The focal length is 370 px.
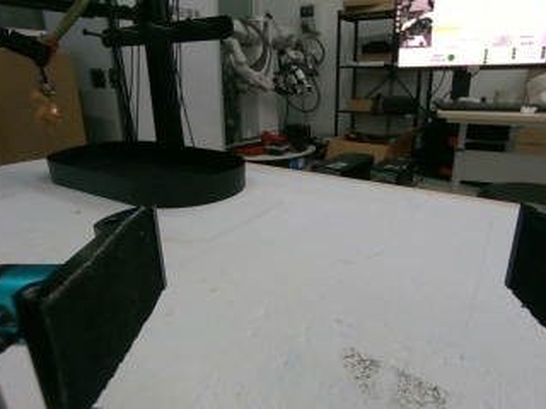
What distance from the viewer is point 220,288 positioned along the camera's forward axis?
241 millimetres

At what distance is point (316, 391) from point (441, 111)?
1365mm

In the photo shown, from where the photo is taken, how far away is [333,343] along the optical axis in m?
0.188

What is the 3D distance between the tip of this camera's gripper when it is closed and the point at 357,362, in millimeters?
97

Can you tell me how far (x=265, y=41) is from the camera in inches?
103.66

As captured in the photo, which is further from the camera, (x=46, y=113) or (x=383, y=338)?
(x=46, y=113)

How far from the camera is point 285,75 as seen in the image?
2.968m

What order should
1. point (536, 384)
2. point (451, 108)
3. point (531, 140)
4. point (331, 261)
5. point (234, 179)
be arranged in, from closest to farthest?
point (536, 384), point (331, 261), point (234, 179), point (451, 108), point (531, 140)

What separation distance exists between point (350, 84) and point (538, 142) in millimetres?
1579

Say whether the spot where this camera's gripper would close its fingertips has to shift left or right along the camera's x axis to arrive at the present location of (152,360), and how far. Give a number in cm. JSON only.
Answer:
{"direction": "left", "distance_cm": 7.3}

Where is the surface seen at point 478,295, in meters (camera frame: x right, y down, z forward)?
(0.127, 0.056, 0.220)

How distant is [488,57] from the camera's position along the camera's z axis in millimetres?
1511

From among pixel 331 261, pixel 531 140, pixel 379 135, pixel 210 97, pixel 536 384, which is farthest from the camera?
pixel 379 135

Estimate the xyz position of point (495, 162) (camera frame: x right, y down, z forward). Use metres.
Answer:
(1.052, -0.198, 1.684)

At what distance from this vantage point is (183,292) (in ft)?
0.784

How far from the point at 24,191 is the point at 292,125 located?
2.996 m

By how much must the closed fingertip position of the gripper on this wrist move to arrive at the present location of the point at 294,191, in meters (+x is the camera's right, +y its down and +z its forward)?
(0.010, -0.021, 0.322)

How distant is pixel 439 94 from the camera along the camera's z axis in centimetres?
300.4

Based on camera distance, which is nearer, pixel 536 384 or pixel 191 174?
pixel 536 384

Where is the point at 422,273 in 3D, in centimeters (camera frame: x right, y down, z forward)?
(10.3, 4.7, 24.9)

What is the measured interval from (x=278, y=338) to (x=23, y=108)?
1.493 m

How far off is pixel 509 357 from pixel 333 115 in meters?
3.318

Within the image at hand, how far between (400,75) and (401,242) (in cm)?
318.6

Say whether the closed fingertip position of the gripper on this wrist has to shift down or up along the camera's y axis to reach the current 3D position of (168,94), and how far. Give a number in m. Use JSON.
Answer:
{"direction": "up", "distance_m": 0.162}

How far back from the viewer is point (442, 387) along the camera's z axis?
157 mm

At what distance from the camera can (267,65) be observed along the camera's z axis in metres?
2.681

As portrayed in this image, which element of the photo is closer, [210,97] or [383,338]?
[383,338]
